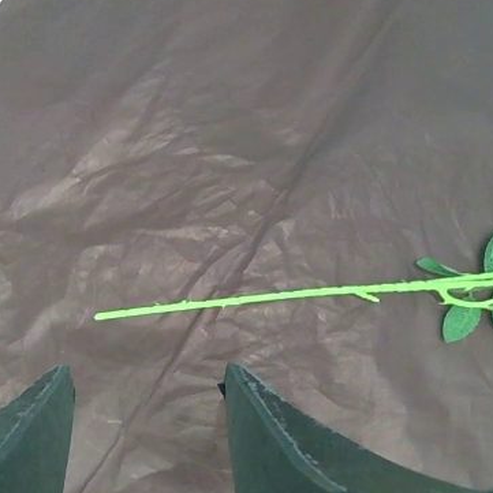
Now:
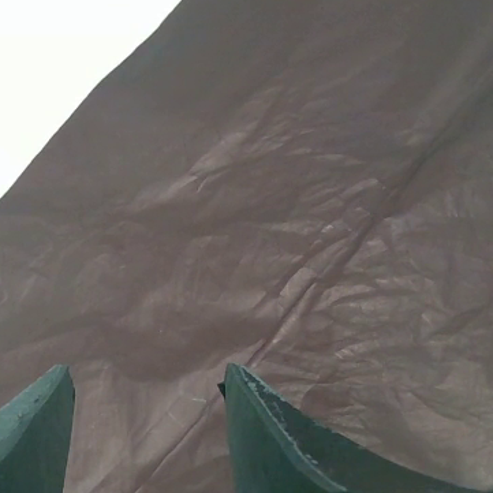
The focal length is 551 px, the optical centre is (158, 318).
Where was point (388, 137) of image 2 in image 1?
[271, 137]
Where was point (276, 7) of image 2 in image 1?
out of view
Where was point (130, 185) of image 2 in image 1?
[5, 188]
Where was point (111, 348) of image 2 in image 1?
[8, 377]
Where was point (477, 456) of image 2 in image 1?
[375, 441]
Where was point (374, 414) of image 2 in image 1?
hidden
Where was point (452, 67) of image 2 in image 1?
[322, 68]
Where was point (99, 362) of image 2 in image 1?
out of view
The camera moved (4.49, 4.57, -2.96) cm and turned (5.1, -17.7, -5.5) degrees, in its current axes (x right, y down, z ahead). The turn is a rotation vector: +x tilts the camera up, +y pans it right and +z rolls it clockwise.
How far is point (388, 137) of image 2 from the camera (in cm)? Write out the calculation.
In image 1: (271, 137)
Lens distortion: small
Without the rotation = (271, 137) rotated by (-5.1, 17.7, 5.5) degrees = (478, 193)
Parallax in x = 478 − 388 = 90 px
Pixels from centre = 478 − 158 = 320 px
Depth = (focal length × move right − pixels from centre × move ahead) / parallax = (551 × 4.49 − 320 × (-2.96)) / 90 = (2473.99 − (-947.2)) / 90 = 3421.19 / 90 = 38.0 cm
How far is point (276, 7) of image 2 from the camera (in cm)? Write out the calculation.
In image 1: out of view, so can't triangulate
Estimated depth ≈ 44.2 cm
